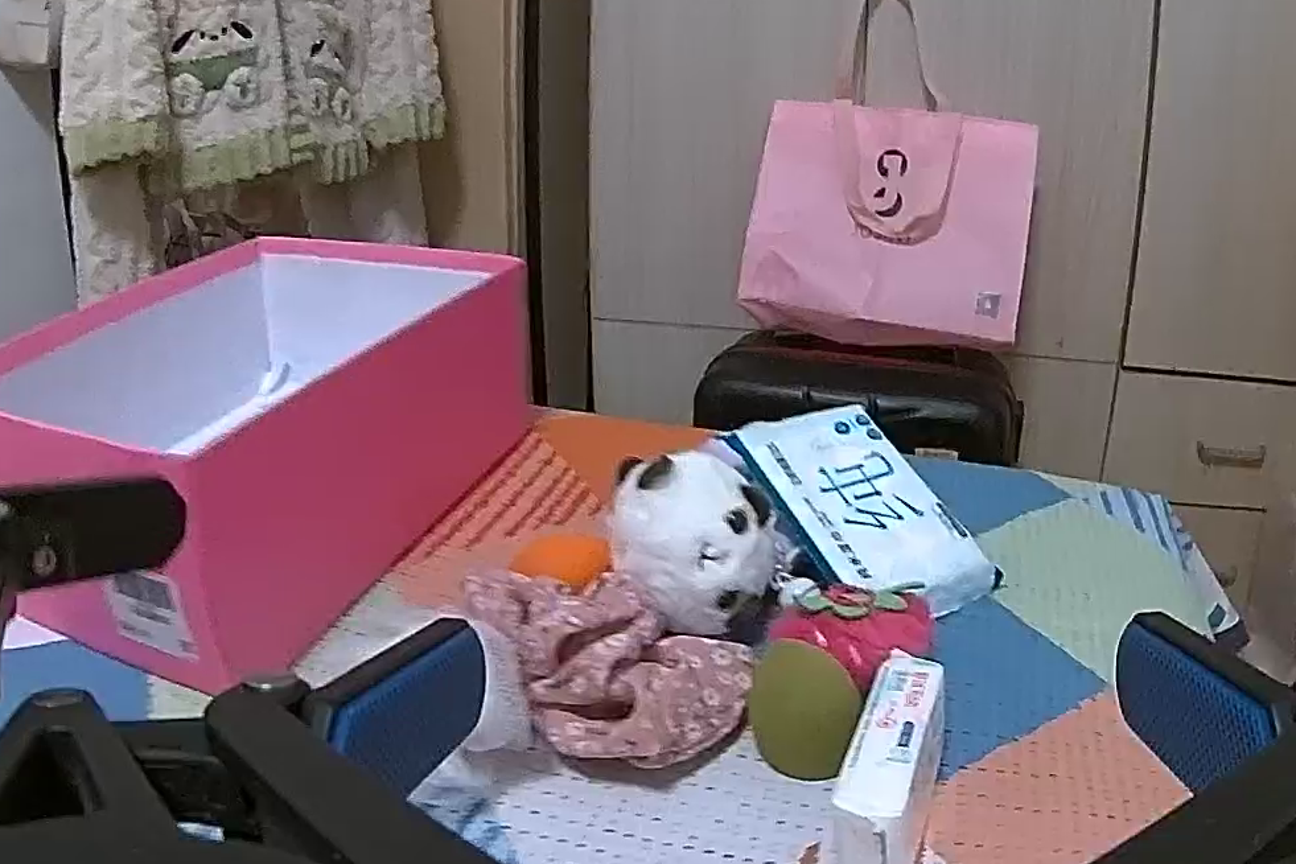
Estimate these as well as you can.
**Question:** how long is the white tissue pack at 867,522
Use millimeters. Tell me briefly.
**Answer:** 119 millimeters.

**Question:** Depth comparison between the black suitcase and the sponge at 801,707: which is farther? Answer in a sentence.
**Answer:** The farther one is the black suitcase.

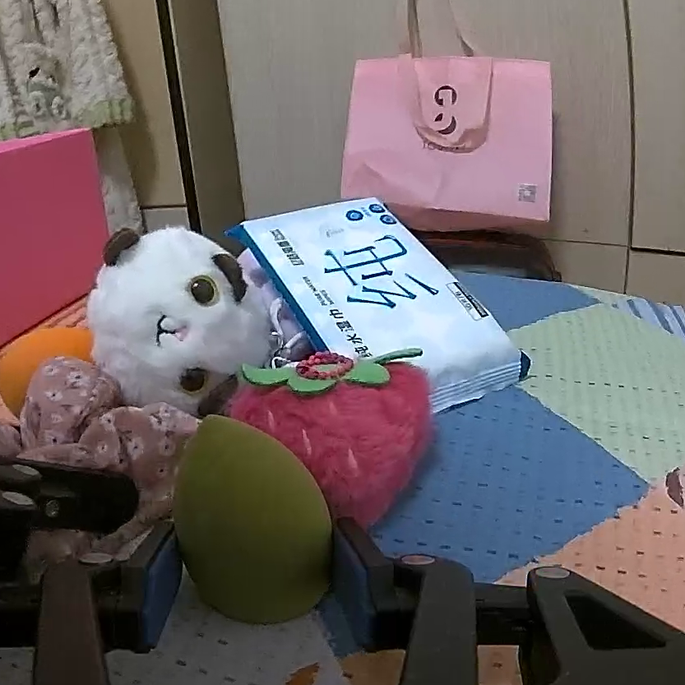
**Question:** Depth comparison between the white panda plush at 178,320 and the olive-green sponge: which is farther? Answer in a sentence.
**Answer:** The farther one is the white panda plush.

